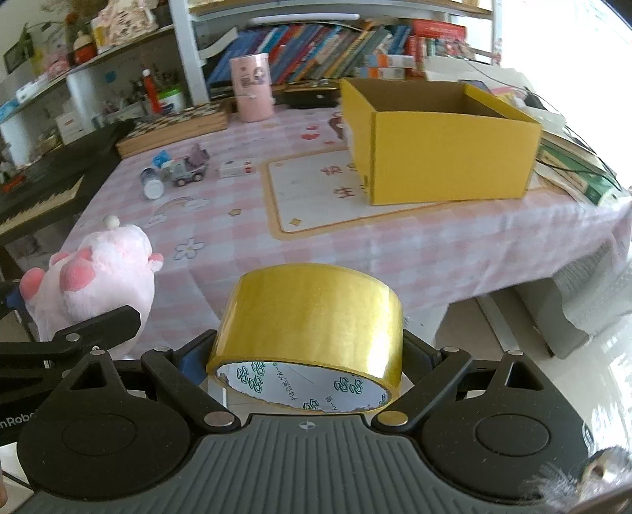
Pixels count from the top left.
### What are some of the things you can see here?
There is a roll of tape, a yellow box, a pink plush toy, a keyboard instrument, a pink cup, a toy vehicle and a row of books.

### What's the depth of pixel column 296, row 65 in this frame in cm?
Depth: 71.9cm.

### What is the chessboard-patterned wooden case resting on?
It is resting on the table with the pink checked tablecloth.

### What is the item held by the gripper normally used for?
It is packing tape, normally used for sealing boxes and parcels.

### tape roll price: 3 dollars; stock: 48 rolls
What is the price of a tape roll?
3 dollars

